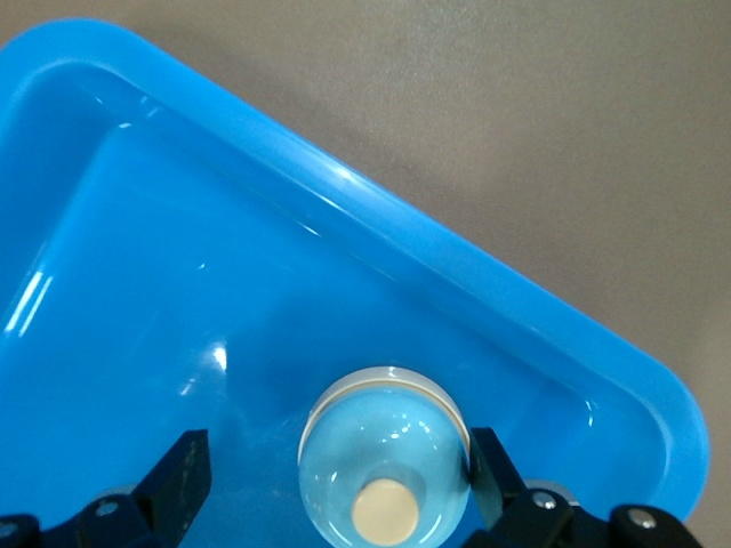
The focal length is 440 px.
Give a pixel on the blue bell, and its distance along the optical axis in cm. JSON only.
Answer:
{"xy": [385, 458], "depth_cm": 13.4}

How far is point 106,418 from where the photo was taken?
6.90 inches

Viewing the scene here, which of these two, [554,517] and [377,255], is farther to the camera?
[377,255]

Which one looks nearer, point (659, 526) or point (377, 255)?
point (659, 526)

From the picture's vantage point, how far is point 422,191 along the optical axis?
0.542 ft

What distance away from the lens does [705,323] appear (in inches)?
6.55

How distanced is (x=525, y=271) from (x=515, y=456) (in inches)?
2.83

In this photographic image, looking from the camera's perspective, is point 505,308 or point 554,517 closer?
point 554,517

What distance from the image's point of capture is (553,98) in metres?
0.16

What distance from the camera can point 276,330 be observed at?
6.68 inches

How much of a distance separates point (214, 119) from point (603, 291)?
0.492 ft

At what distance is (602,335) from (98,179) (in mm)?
186

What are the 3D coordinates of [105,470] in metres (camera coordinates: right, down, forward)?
(-0.106, 0.079, 0.177)

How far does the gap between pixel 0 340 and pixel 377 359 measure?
0.15 m

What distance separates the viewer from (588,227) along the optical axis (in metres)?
0.17

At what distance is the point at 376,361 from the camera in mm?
170

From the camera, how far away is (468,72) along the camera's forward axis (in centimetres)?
16.2

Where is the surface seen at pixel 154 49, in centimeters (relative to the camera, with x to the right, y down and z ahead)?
(-6.5, -6.9, 13.4)
